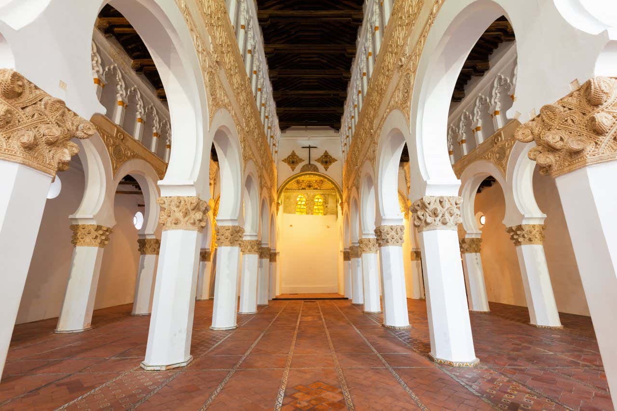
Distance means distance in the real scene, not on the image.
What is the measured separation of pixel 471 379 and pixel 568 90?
2.87m

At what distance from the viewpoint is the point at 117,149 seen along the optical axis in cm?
690

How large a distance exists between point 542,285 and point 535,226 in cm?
127

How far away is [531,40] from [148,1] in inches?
147

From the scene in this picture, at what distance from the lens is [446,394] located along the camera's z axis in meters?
2.72

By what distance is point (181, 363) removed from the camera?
141 inches

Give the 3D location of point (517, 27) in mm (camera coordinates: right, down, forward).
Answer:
(1708, -1454, 2359)

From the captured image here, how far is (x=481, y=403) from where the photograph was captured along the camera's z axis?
252 cm

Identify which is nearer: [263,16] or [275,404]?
[275,404]

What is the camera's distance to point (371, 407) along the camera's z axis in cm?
247

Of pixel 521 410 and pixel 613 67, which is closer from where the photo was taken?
pixel 613 67

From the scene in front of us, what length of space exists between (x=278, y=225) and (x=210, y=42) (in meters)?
12.7

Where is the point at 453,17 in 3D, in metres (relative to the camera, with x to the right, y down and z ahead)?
(1.66, -2.16, 3.32)

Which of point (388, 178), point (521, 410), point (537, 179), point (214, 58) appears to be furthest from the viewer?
point (537, 179)

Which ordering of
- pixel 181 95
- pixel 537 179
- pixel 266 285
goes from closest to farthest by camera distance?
pixel 181 95 → pixel 537 179 → pixel 266 285

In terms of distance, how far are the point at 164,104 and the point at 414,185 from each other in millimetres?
9010

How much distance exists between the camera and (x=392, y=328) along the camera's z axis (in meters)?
5.90

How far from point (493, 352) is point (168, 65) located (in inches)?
240

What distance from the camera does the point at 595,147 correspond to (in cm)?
178

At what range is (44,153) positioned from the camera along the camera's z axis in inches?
74.0

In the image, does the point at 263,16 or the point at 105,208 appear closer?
the point at 105,208

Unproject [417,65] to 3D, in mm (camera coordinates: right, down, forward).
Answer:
(1612, -2064, 4262)

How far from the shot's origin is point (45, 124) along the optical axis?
1.85 m
